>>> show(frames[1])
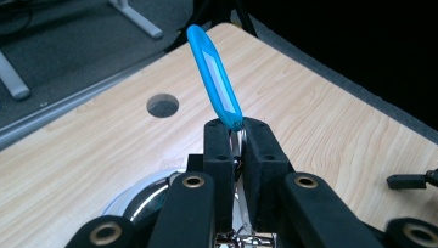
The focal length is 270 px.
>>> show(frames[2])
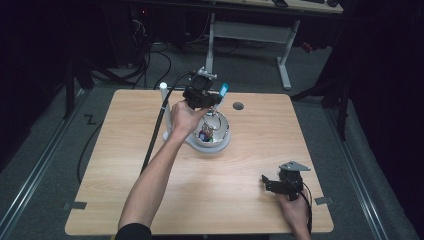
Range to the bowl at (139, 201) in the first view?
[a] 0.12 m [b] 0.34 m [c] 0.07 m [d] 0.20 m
d
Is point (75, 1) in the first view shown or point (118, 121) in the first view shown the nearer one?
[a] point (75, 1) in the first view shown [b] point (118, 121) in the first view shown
b
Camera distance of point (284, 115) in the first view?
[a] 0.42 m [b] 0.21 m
a
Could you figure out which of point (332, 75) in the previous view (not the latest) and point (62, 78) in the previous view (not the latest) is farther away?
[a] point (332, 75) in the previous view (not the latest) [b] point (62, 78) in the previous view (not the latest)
a
